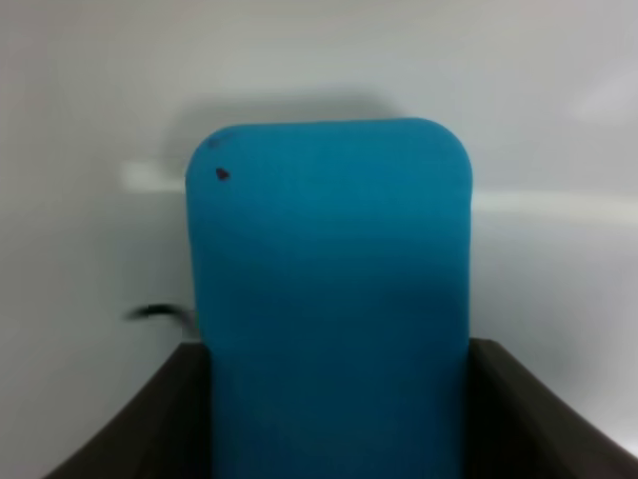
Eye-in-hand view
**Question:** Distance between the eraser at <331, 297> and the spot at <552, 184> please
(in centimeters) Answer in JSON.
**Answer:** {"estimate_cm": 6}

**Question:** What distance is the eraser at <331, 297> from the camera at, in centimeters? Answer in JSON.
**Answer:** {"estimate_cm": 12}

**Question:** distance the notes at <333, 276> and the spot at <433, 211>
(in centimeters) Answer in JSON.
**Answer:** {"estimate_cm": 2}

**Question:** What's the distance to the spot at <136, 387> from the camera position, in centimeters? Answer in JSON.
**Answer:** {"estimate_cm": 15}

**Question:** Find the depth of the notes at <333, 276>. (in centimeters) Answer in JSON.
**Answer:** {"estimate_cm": 12}

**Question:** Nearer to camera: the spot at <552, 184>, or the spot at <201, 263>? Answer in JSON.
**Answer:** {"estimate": "spot at <201, 263>"}

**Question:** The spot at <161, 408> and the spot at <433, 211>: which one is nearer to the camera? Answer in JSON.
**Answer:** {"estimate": "spot at <161, 408>"}

